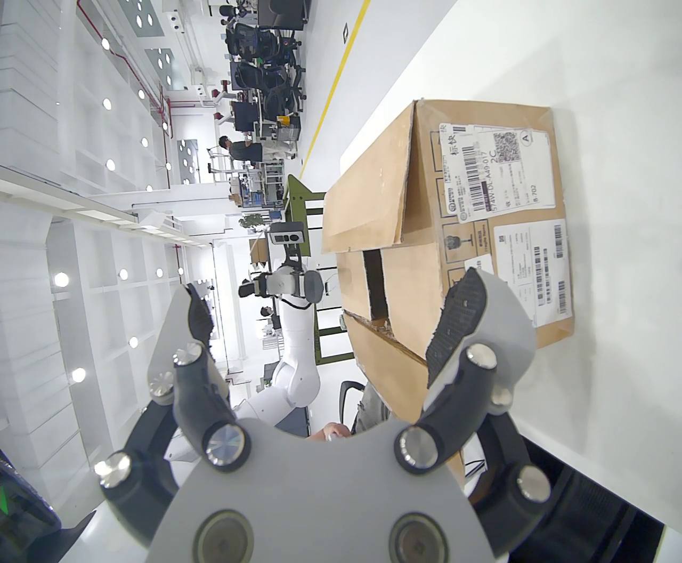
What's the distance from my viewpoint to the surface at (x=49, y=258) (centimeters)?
395.9 centimeters
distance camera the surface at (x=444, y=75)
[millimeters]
365 millimeters
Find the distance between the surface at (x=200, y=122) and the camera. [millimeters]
5978 millimeters
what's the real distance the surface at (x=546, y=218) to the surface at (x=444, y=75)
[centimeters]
27.8 centimeters
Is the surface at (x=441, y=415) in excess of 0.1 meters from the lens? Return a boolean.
False
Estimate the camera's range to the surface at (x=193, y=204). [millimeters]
5728 millimeters
